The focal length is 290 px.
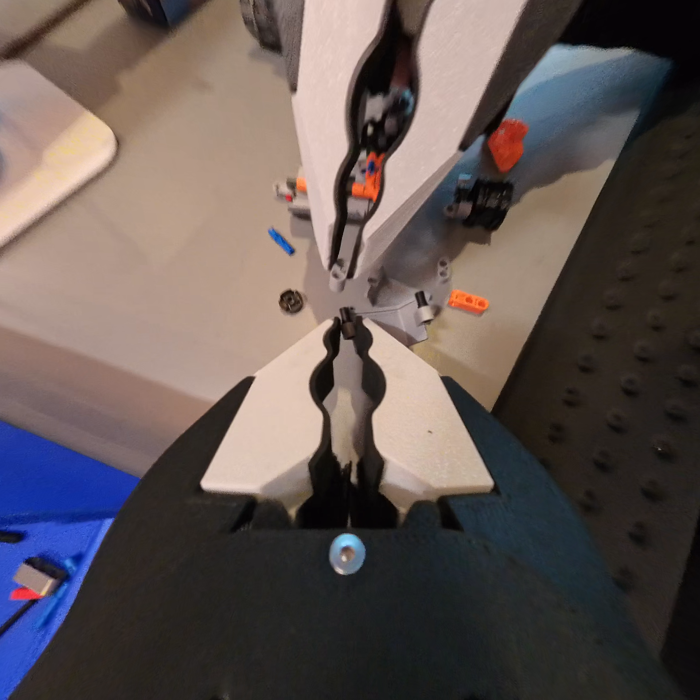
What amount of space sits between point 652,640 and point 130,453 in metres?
0.27

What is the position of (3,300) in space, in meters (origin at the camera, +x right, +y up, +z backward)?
(-0.239, 0.034, -0.202)

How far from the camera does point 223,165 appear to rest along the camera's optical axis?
23.0cm

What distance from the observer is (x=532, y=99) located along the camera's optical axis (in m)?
0.24

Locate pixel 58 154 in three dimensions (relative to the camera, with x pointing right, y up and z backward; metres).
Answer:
(-0.231, 0.155, -0.233)

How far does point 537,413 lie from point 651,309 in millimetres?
93

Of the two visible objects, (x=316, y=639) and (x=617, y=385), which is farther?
(x=617, y=385)

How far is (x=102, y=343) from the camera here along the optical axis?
19.2cm

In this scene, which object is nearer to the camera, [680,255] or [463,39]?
[463,39]

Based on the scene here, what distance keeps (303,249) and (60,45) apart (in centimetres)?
32.4

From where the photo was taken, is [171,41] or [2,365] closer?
[2,365]

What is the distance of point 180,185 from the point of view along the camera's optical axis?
0.741ft

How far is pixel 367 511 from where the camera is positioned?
159 mm

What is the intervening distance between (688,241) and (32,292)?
0.43 meters

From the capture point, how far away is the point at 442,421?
79 millimetres

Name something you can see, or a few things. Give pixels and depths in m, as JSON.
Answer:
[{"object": "small black pin", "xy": [346, 321], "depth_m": 0.145}, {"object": "desk", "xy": [151, 265], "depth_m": 0.207}]

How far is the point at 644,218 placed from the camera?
7.27 inches

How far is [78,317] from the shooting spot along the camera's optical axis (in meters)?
0.20
